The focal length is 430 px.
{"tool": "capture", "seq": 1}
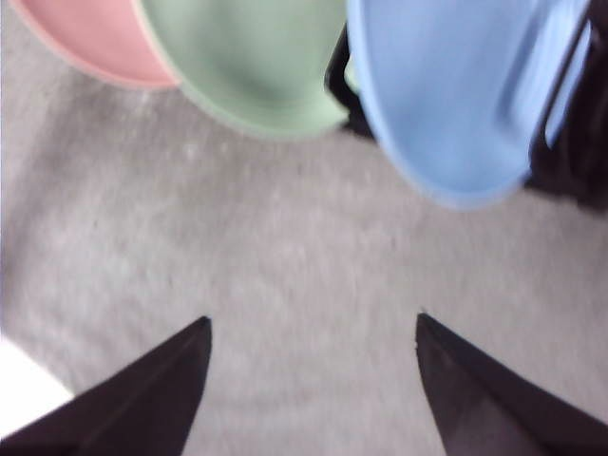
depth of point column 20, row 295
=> 45.7 centimeters
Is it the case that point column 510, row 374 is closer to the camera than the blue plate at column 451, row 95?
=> yes
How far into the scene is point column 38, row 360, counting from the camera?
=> 43.3 centimeters
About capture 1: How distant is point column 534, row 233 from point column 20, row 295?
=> 49.3 centimeters
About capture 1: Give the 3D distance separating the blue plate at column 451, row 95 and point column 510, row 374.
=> 20.1 centimeters
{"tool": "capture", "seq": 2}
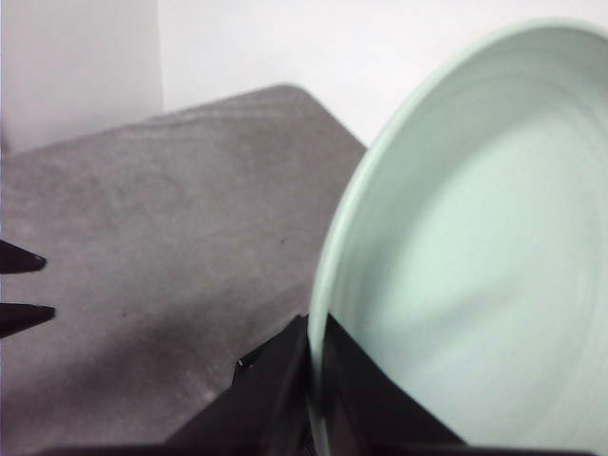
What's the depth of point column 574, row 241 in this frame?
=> 18.3 centimeters
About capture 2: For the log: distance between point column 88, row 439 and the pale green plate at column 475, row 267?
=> 46.3 centimeters
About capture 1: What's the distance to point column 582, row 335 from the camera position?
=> 27.0 centimeters
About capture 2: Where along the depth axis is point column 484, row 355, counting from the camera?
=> 17.2 centimeters
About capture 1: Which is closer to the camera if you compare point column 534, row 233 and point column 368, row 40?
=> point column 368, row 40
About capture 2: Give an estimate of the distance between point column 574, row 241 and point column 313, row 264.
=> 48.3 centimeters
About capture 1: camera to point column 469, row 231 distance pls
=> 30.5 centimeters
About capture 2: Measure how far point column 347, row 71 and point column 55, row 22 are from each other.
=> 59.8 centimeters
